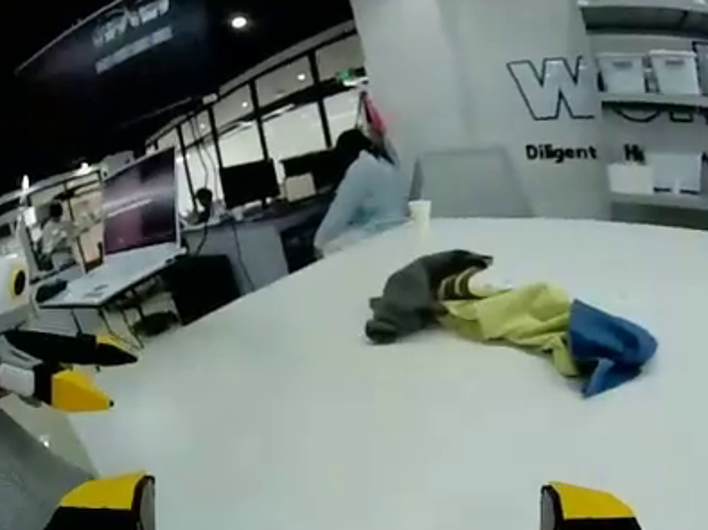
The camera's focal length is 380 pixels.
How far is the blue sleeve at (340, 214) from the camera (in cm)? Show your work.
Physical span ≈ 52.8 cm
Edge pixels: (326, 245), (364, 167)
Apparent span = √((364 - 326)² + (245 - 167)²) = 87 px
Distance from the camera = focal length × physical span / apparent span = 380 × 52.8 / 87 = 230.6 cm
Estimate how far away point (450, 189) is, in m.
1.31
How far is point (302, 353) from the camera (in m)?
0.51
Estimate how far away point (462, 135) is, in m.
2.41
